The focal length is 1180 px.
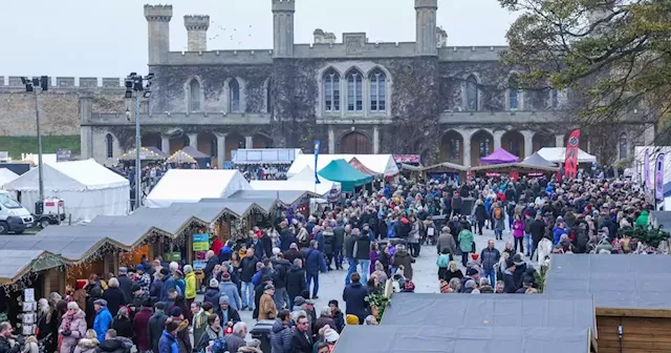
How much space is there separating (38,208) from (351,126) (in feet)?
98.9

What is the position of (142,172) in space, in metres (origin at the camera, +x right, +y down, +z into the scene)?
(-8.65, -0.16, 52.94)

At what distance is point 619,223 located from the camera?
25.2 m

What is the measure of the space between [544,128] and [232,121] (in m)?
16.3

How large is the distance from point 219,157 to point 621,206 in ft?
122

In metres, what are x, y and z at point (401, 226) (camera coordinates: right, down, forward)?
(1.44, 1.09, 25.98)

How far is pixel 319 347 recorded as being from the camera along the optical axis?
12.4 m

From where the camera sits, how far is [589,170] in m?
50.2

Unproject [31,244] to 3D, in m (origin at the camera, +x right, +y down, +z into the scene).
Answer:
(-4.61, 1.03, 17.98)

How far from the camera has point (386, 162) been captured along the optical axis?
4184 cm

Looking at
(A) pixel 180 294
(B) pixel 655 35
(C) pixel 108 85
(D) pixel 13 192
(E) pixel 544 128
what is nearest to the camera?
(A) pixel 180 294

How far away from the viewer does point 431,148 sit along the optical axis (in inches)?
2382

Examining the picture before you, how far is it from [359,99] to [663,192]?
117 feet

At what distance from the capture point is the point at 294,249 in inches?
787

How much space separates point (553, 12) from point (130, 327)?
1069 cm

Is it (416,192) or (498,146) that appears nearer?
(416,192)

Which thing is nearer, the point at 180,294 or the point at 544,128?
the point at 180,294

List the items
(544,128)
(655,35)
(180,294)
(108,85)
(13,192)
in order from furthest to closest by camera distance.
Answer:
(108,85) → (544,128) → (13,192) → (655,35) → (180,294)

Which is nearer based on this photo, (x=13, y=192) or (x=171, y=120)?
(x=13, y=192)

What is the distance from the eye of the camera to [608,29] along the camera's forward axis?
83.1ft

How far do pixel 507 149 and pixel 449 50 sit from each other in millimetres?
6029

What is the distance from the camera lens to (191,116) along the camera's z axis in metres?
62.8

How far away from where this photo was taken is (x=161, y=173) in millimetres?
52000
